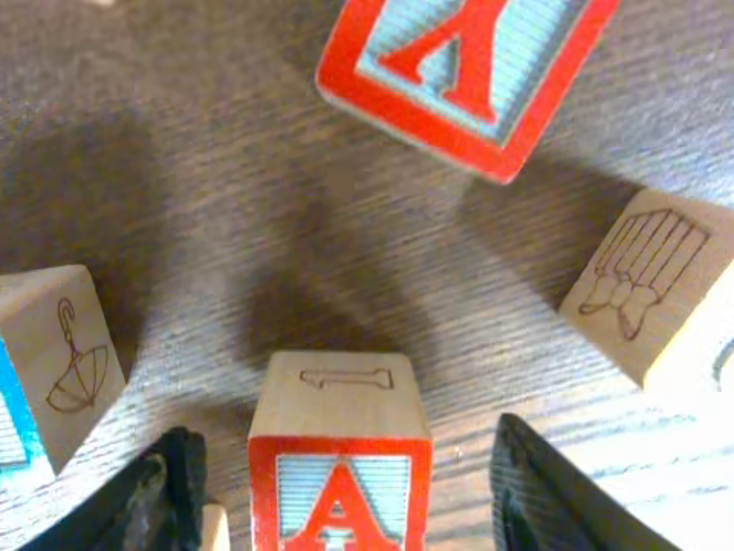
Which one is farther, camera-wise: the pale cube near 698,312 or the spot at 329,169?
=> The spot at 329,169
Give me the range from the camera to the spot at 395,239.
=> About 10.2 cm
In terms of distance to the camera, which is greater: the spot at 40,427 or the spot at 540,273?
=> The spot at 540,273
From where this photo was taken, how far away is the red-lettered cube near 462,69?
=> About 6.4 cm
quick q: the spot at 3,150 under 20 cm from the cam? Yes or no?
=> Yes
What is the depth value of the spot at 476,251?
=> About 10.3 cm
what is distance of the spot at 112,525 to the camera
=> About 5.9 cm
